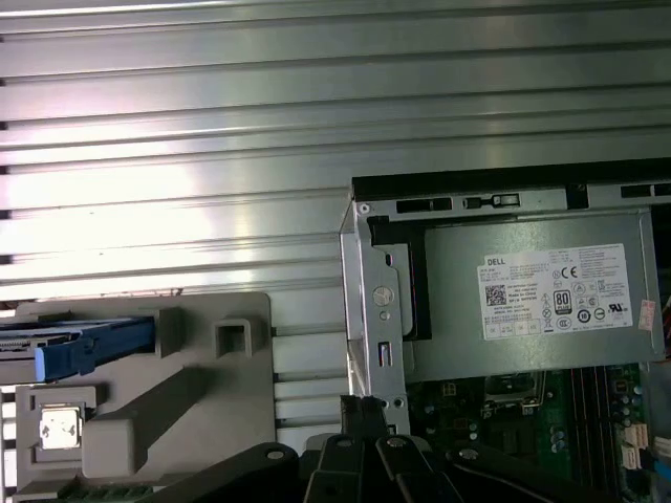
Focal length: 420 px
### quick check: point [579, 342] or the grey fixture near [185, 393] closer to cam?
A: point [579, 342] B: the grey fixture near [185, 393]
A

### What's the distance to point [5, 200] from the camera position?
A: 66.8 centimetres B: 36.1 centimetres
B

### For point [68, 208] and point [245, 468], which is farther from the camera?
A: point [245, 468] B: point [68, 208]
B

### Which of point [65, 471] or point [539, 205] is the shorter distance from the camera?
A: point [65, 471] B: point [539, 205]
B

### What's the length of the vector from point [65, 471] to the grey fixture near [185, 393]?
A: 4.7 centimetres B: 2.8 centimetres C: 7.8 centimetres D: 13.2 centimetres
D

### Give me the range from the camera to point [209, 323].
A: 35.5 centimetres B: 63.7 centimetres C: 11.1 centimetres D: 19.8 centimetres
A

### I'd like to know the distance between point [5, 200] and point [539, 205].
A: 24.5 centimetres B: 42.2 centimetres C: 125.1 centimetres D: 72.7 centimetres
B

### Calculate the distance from point [579, 342] to point [68, 208].
A: 40.0 centimetres B: 22.4 centimetres
A

